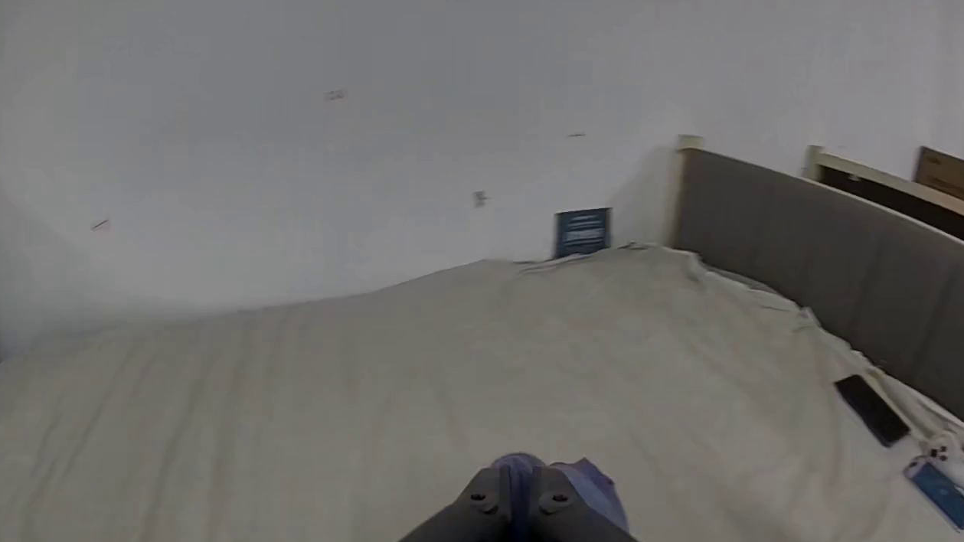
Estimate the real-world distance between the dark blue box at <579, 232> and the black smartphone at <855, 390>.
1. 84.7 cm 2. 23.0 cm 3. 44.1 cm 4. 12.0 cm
1
